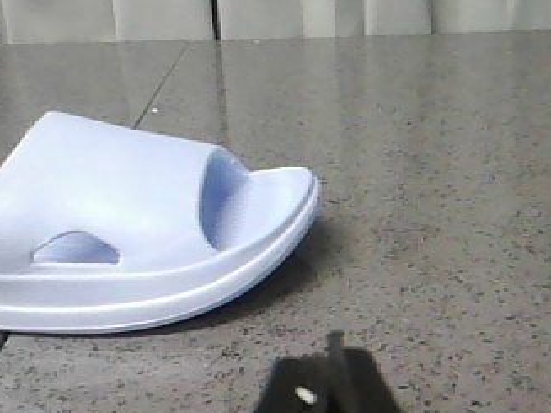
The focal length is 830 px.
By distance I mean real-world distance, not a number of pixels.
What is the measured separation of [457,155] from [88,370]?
251mm

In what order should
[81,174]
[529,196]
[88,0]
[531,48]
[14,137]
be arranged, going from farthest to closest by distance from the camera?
[88,0]
[531,48]
[14,137]
[529,196]
[81,174]

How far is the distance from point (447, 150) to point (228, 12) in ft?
1.10

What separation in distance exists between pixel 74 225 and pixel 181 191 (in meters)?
0.04

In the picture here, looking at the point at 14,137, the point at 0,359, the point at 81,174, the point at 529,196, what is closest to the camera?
the point at 0,359

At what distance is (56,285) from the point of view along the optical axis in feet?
1.01

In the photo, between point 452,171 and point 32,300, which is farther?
point 452,171

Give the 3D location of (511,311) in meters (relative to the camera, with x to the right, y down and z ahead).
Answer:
(0.089, 0.039, 0.311)

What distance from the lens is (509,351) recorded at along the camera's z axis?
28.7 centimetres

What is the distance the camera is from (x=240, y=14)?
735mm

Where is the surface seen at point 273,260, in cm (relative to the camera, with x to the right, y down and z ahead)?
(-0.1, 2.1, 31.8)

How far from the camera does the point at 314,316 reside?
1.040 ft

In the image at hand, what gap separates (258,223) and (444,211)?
0.337ft

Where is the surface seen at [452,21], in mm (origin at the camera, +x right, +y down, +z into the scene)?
(157, -164, 727)

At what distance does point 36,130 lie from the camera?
345 millimetres

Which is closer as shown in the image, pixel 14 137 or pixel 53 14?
pixel 14 137

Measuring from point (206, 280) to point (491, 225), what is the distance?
14.4cm

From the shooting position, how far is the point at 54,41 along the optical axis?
0.76 meters

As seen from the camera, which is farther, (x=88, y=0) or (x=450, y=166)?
(x=88, y=0)

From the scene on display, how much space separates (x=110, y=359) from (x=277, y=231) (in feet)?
0.25

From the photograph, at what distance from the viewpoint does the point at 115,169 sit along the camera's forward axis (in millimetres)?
331

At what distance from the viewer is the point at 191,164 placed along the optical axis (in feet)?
1.13

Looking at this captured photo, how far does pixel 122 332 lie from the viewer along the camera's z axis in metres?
0.31
